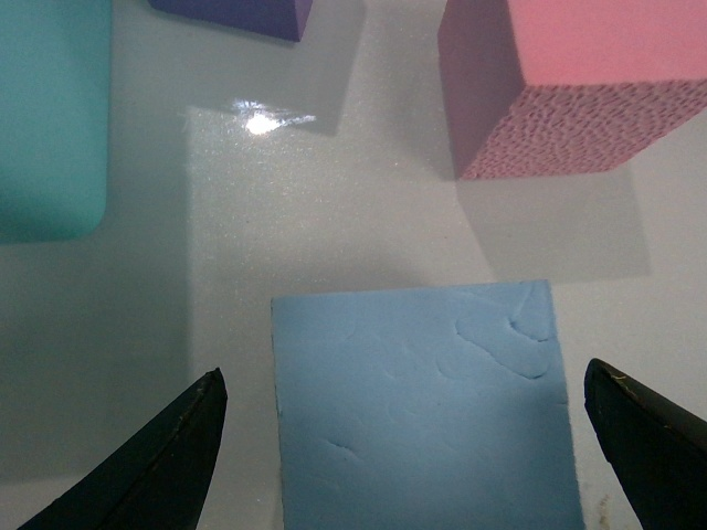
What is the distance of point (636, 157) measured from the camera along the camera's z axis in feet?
0.565

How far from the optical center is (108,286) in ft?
0.499

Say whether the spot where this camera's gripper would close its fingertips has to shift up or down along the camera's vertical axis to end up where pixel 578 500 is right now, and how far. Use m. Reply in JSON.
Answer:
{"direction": "down", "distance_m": 0.023}

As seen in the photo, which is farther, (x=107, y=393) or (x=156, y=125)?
(x=156, y=125)

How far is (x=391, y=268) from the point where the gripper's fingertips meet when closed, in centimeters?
6.1

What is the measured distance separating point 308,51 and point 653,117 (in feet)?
0.405

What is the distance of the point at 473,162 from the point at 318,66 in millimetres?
74

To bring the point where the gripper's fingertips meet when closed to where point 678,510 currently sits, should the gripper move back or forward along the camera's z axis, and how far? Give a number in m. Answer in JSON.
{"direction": "back", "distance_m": 0.026}

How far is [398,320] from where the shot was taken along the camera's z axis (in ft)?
0.300

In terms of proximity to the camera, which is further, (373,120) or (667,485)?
(373,120)

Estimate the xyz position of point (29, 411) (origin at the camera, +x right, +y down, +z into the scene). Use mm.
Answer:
(-106, 46, 143)

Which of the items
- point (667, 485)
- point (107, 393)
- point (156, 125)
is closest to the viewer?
point (667, 485)

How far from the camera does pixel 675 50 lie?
109 millimetres

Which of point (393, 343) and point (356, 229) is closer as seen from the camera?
point (393, 343)

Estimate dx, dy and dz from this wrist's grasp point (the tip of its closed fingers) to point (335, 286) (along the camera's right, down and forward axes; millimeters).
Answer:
(-15, -16, 54)

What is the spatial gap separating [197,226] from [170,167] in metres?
0.026

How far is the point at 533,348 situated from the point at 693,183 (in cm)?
13.4

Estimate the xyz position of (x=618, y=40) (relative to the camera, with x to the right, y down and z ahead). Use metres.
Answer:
(0.066, -0.058, 0.109)

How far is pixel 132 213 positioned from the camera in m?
0.158

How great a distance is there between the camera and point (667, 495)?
77 millimetres

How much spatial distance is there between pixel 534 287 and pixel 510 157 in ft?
0.221

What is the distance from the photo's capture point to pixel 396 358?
9.0cm

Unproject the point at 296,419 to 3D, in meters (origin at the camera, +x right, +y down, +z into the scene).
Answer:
(-0.011, 0.029, 0.086)

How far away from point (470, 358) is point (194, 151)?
0.127 metres

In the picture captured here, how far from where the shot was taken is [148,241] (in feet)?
0.512

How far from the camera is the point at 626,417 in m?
0.086

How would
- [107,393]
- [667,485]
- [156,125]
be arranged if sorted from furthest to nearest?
[156,125], [107,393], [667,485]
